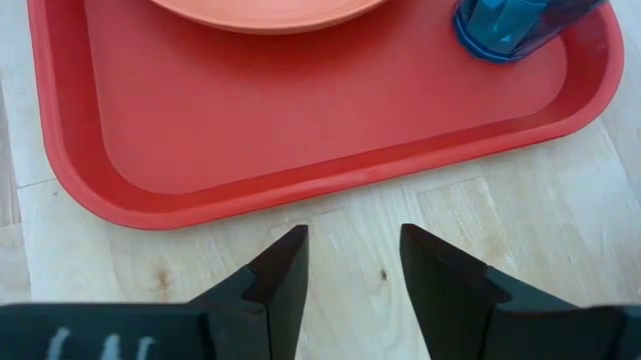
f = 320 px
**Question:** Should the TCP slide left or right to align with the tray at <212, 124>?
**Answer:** left

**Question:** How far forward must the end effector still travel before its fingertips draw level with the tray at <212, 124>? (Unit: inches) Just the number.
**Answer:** 4.0

